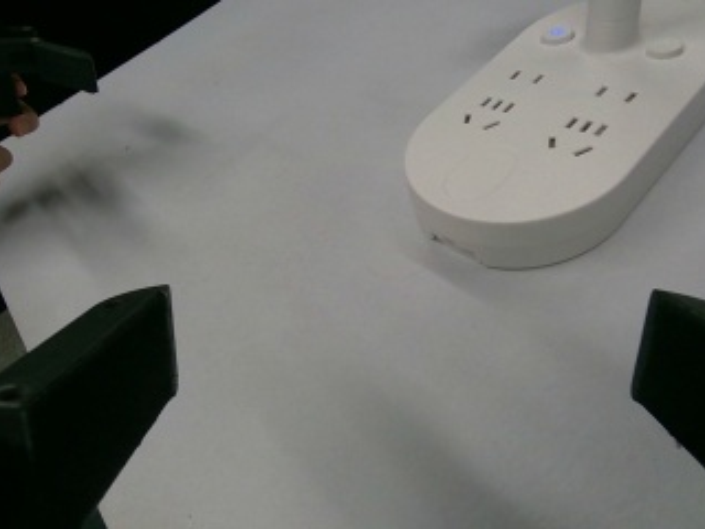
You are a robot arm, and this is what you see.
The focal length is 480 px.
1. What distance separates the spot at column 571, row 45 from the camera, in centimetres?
Approximately 23.8cm
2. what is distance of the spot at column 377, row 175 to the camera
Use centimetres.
Approximately 27.0cm
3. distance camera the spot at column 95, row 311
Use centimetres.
Approximately 8.1cm
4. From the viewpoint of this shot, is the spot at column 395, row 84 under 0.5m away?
Yes
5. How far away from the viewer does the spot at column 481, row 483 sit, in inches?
Approximately 6.1in
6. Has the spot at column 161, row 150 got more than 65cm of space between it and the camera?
No
